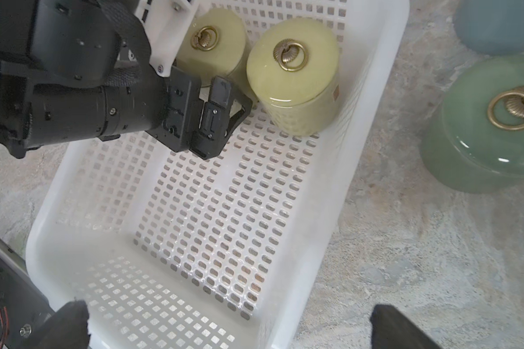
Tell me whether the white perforated basket at (186, 244) is left or right of the green canister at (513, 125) in the image.
Answer:
left
To reach the white perforated basket at (186, 244), which vertical direction in the picture must the green canister travel?
Answer:
down
What depth direction, closer to the camera or farther from it, takes the green canister to the white perforated basket at (186, 244)?
Answer:
farther
